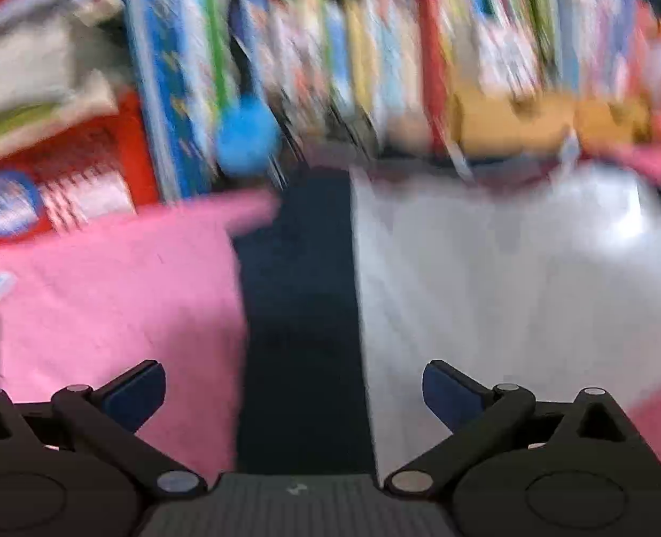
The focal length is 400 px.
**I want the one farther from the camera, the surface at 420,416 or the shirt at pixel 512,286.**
shirt at pixel 512,286

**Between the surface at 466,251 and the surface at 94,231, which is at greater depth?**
surface at 94,231

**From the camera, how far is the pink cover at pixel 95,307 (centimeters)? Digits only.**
26.4

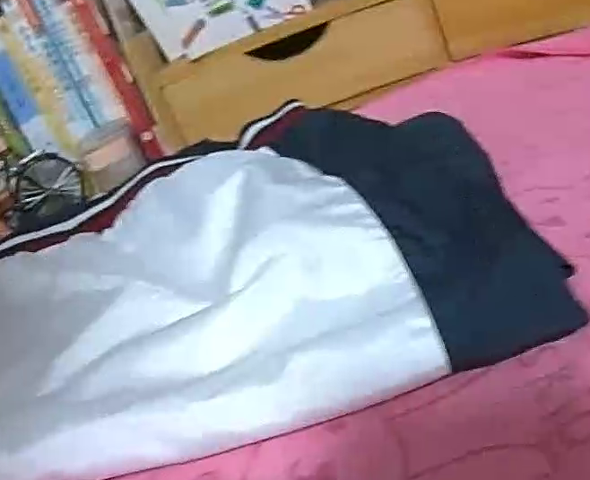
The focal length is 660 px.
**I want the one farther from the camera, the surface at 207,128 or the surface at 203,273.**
surface at 207,128

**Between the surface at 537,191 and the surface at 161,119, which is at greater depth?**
surface at 161,119

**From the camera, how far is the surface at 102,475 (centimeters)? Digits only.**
23.9

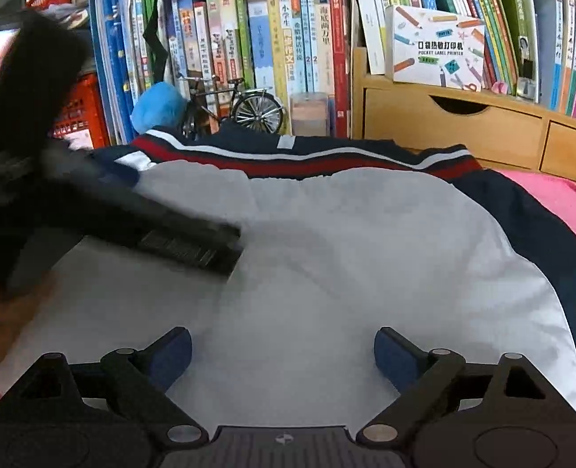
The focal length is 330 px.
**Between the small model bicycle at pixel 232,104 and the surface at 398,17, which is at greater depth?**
small model bicycle at pixel 232,104

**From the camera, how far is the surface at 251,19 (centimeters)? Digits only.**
38.0

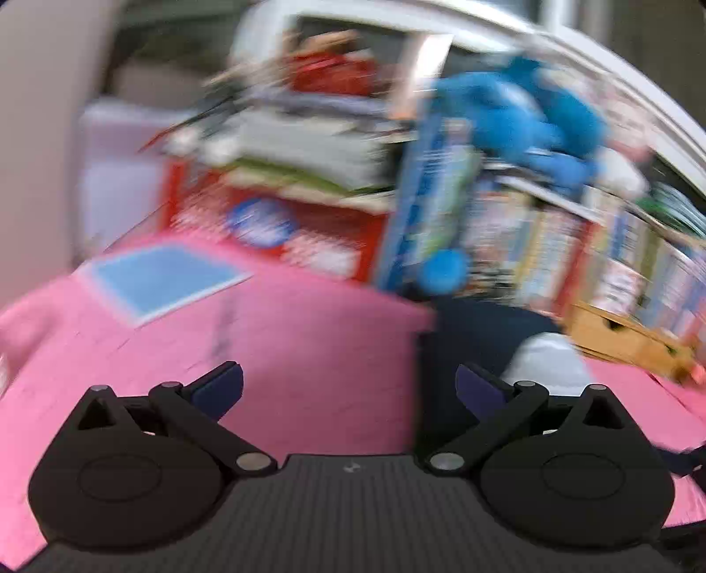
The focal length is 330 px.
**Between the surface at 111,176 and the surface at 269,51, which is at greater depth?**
surface at 269,51

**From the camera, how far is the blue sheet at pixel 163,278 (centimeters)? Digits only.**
36.4

